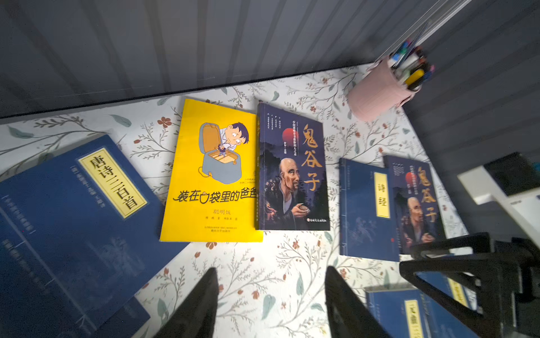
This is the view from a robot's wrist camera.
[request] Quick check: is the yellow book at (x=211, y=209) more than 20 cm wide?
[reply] No
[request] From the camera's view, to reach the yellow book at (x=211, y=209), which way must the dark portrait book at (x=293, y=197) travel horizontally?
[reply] Left
